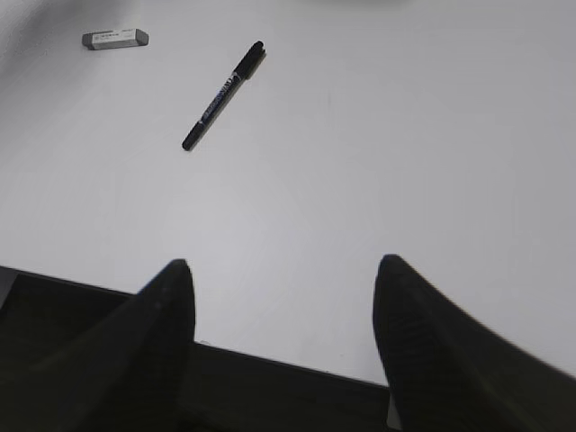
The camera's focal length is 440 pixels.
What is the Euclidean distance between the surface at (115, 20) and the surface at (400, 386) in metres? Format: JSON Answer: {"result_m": 0.488}
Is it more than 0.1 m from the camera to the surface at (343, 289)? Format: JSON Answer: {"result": true}
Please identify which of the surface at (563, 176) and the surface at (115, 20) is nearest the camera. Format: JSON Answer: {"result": "surface at (563, 176)"}
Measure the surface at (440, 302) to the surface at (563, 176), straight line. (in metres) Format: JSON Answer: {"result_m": 0.332}
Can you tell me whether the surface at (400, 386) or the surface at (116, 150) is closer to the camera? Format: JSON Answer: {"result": "surface at (400, 386)"}
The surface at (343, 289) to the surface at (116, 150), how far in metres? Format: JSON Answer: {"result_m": 0.233}
